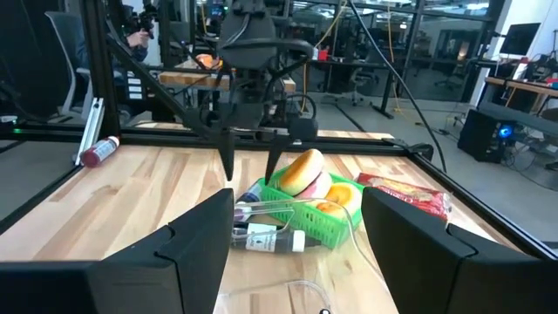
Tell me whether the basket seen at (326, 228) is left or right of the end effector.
Right

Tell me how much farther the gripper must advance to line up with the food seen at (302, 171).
28.7 centimeters

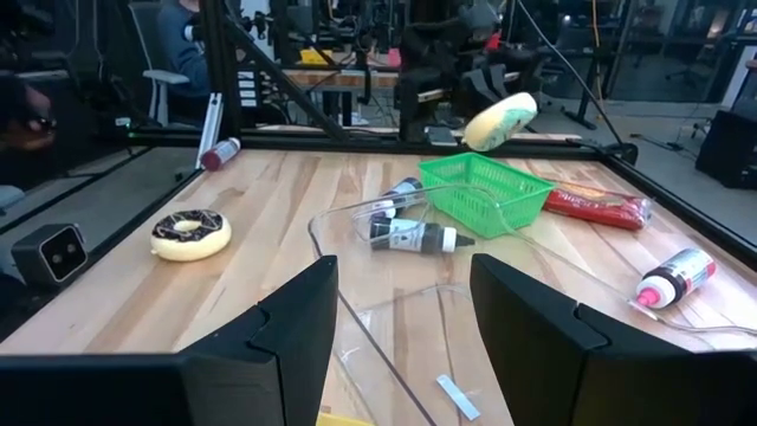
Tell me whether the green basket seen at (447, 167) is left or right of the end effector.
Right

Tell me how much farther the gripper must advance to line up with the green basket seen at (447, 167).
43.3 centimeters

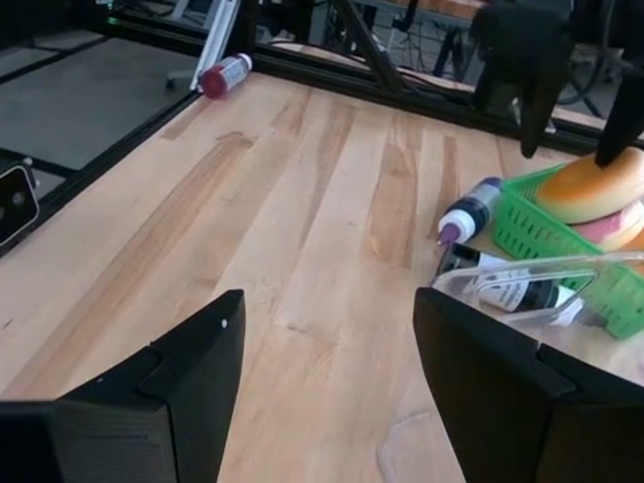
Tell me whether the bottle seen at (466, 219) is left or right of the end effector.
Right

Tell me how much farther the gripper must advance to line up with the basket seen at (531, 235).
24.3 centimeters

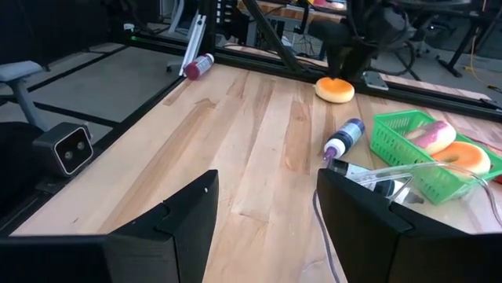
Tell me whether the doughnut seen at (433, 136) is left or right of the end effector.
Right

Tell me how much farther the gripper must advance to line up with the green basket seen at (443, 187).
16.6 centimeters

